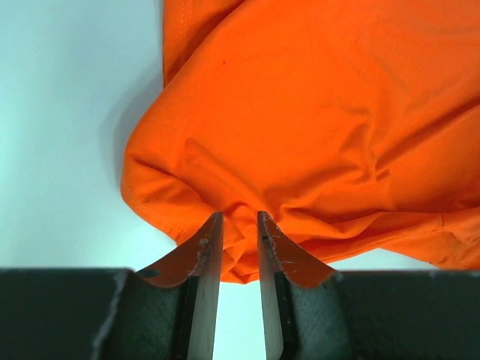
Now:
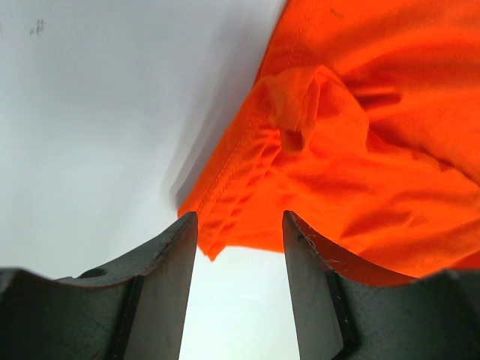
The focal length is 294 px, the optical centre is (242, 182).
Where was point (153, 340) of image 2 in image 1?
on the gripper
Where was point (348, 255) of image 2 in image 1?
on the gripper
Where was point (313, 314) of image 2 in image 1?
on the gripper
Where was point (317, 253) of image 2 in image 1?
on the gripper
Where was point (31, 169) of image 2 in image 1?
out of view
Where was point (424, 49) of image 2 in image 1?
out of view
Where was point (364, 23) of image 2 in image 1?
out of view
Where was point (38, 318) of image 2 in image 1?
on the gripper
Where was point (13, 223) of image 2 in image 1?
out of view
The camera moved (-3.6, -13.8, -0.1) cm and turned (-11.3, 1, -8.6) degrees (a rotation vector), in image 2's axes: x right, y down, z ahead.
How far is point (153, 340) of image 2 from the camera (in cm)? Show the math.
Match in image 1: it moves with the camera, so can't triangulate
Depth by eye ≈ 7.5 cm
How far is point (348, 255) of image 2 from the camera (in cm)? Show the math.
Match in image 1: it moves with the camera, so can't triangulate
Depth by eye ≈ 8.9 cm
